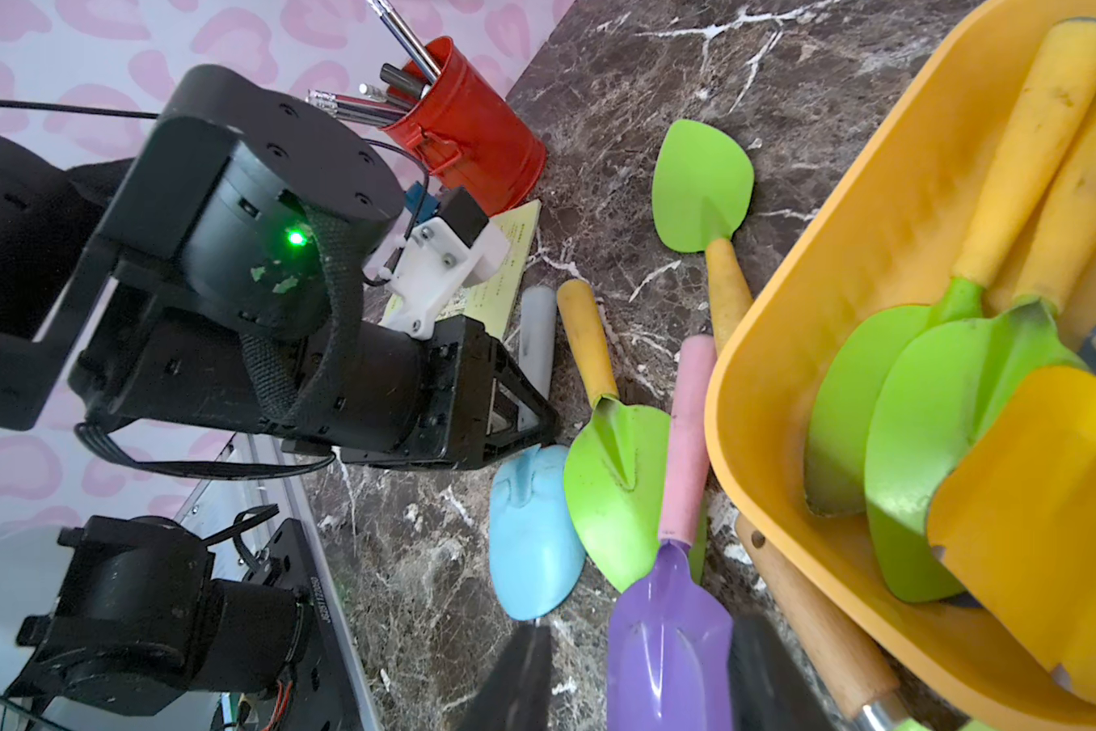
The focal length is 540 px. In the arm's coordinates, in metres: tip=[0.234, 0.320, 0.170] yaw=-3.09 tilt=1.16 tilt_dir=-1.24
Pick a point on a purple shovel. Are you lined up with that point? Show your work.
Purple shovel: at (670, 627)
Spot straight below the gripper: (856, 711)
Offset right in the picture ~ -0.063 m
Offset up in the picture ~ 0.028 m
Picture right, in the arm's axes = (cos(yaw), sin(yaw)) = (cos(-3.09), sin(-3.09)) = (-0.999, -0.052)
Picture up, in the arm's axes = (-sin(yaw), cos(yaw)) = (0.052, -0.999)
Move = offset right * picture right + offset up * picture up = -0.063 * (-0.999, -0.052) + 0.028 * (0.052, -0.999) = (0.064, -0.025) m
Goal = tip + move = (0.234, 0.320) + (0.064, -0.025) = (0.298, 0.295) m
Distance to move = sqrt(0.064**2 + (-0.025)**2) = 0.069 m
Lined up (within 0.02 m)? 0.069 >= 0.02, so no
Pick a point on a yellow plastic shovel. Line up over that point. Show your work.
Yellow plastic shovel: at (1074, 521)
Spot straight below the gripper: (856, 711)
Offset right in the picture ~ 0.084 m
Offset up in the picture ~ 0.044 m
Picture right, in the arm's axes = (cos(yaw), sin(yaw)) = (cos(-3.09), sin(-3.09)) = (-0.999, -0.052)
Picture up, in the arm's axes = (-sin(yaw), cos(yaw)) = (0.052, -0.999)
Move = offset right * picture right + offset up * picture up = 0.084 * (-0.999, -0.052) + 0.044 * (0.052, -0.999) = (-0.082, -0.048) m
Goal = tip + move = (0.234, 0.320) + (-0.082, -0.048) = (0.152, 0.272) m
Distance to move = sqrt((-0.082)**2 + (-0.048)**2) = 0.095 m
Lined up already (within 0.02 m)? 0.095 >= 0.02, so no
